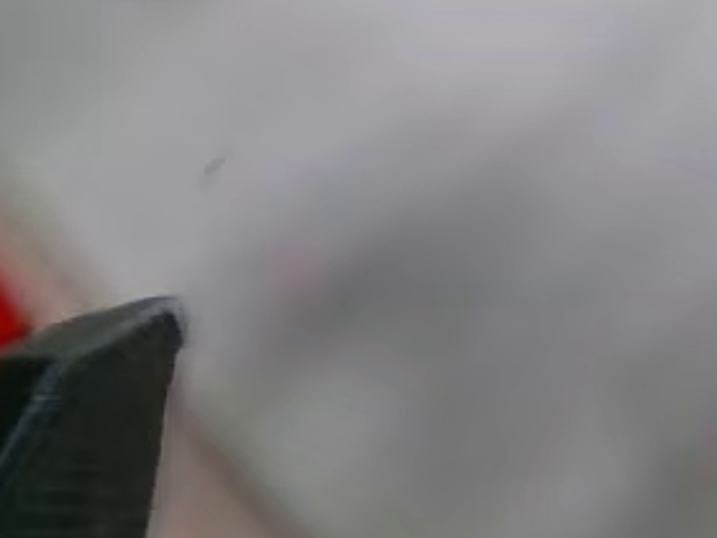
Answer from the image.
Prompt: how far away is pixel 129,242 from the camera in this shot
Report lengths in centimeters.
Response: Close to 21.3 centimeters.

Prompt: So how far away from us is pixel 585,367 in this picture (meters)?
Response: Its depth is about 0.192 meters.

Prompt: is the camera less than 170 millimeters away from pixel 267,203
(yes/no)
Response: no

